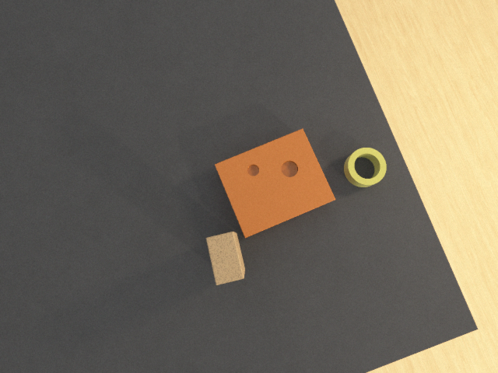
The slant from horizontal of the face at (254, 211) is 0°.
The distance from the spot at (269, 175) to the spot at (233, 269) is 13 cm.
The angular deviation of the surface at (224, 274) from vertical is 90°.
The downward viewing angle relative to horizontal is 81°.
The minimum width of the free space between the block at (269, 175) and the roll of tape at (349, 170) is 3 cm.
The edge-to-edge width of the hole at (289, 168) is 2 cm.
